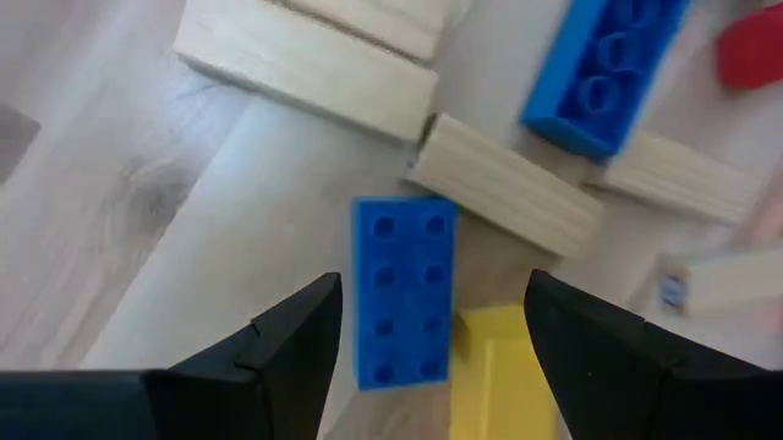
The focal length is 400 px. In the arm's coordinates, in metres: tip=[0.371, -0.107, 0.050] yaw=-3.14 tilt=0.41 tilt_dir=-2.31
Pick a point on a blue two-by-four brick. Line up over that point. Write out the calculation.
Blue two-by-four brick: pixel (404, 293)
Spot straight below the gripper: (409, 279)
Error right in the picture ~ -0.001 m
Error up in the picture ~ -0.005 m
Picture right, in the arm's axes = (cos(yaw), sin(yaw)) = (cos(-3.14), sin(-3.14)) = (-1.000, -0.002)
Picture up, in the arm's axes = (-sin(yaw), cos(yaw)) = (0.002, -1.000)
Move = error right * picture right + error up * picture up = -0.001 * (-1.000, -0.002) + (-0.005) * (0.002, -1.000) = (0.001, 0.005) m
Goal = tip + move = (0.371, -0.107) + (0.001, 0.005) = (0.372, -0.102) m
Distance to move = sqrt(0.001**2 + 0.005**2) = 0.005 m
Lined up already (within 0.02 m)? 0.005 < 0.02, so yes
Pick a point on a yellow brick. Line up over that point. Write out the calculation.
Yellow brick: pixel (496, 373)
Spot straight below the gripper: (409, 279)
Error right in the picture ~ 0.028 m
Error up in the picture ~ -0.032 m
Picture right, in the arm's axes = (cos(yaw), sin(yaw)) = (cos(-3.14), sin(-3.14)) = (-1.000, -0.002)
Picture up, in the arm's axes = (-sin(yaw), cos(yaw)) = (0.002, -1.000)
Move = error right * picture right + error up * picture up = 0.028 * (-1.000, -0.002) + (-0.032) * (0.002, -1.000) = (-0.028, 0.032) m
Goal = tip + move = (0.371, -0.107) + (-0.028, 0.032) = (0.343, -0.075) m
Distance to move = sqrt((-0.028)**2 + 0.032**2) = 0.043 m
Lined up already (within 0.02 m)? 0.043 >= 0.02, so no
